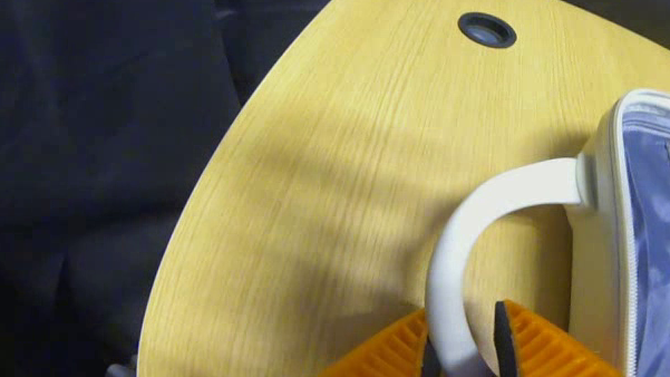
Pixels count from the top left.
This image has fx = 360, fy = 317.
3D distance between the spot at column 511, row 360 and the spot at column 435, row 144 - 14 cm
closer: the spot at column 435, row 144 or the spot at column 511, row 360 - The spot at column 511, row 360
distance camera to the spot at column 528, row 179 - 14 cm
Euclidean distance the spot at column 528, row 179 to the spot at column 405, row 281 - 8 cm
est. distance the spot at column 413, row 93 to the spot at column 547, row 141 - 10 cm
the spot at column 370, row 356 depth estimate - 11 cm
nearer to lens (the spot at column 405, row 281 / the spot at column 413, row 93) - The spot at column 405, row 281
camera-to-spot at column 547, row 141 distance - 20 cm
